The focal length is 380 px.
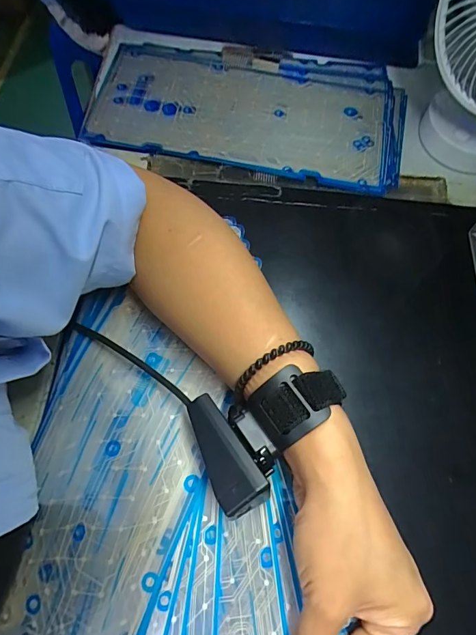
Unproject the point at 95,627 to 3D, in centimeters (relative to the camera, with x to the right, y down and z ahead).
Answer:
(-8.5, 18.4, 21.7)

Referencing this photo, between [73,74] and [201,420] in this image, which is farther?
[73,74]

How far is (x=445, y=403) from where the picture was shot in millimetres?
296

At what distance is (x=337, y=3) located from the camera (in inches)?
16.65

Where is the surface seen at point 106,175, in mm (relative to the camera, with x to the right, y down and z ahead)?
(-78, -84, 238)

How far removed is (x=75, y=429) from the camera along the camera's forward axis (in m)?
0.265

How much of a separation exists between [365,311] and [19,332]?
0.257 m

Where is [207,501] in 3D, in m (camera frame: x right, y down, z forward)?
(-0.019, 0.118, 0.238)

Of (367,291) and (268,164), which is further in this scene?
(268,164)

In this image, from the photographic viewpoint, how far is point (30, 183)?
0.658 feet

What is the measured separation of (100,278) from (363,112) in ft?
1.103

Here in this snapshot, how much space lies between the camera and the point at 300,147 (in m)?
0.390

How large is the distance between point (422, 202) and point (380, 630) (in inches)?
14.02

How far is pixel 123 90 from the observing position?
1.422 feet

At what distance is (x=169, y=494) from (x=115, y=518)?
0.121ft

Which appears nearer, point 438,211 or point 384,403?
point 384,403

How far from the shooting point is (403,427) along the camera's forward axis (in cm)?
28.9

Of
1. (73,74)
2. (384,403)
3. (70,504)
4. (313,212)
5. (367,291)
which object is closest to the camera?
(70,504)

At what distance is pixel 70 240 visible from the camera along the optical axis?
0.703 ft

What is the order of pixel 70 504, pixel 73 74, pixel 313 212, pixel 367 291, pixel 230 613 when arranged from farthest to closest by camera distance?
pixel 73 74 > pixel 313 212 > pixel 367 291 > pixel 70 504 > pixel 230 613

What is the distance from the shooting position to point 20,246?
7.79 inches

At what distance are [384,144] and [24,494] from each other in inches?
16.91

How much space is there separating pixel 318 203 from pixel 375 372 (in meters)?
0.173
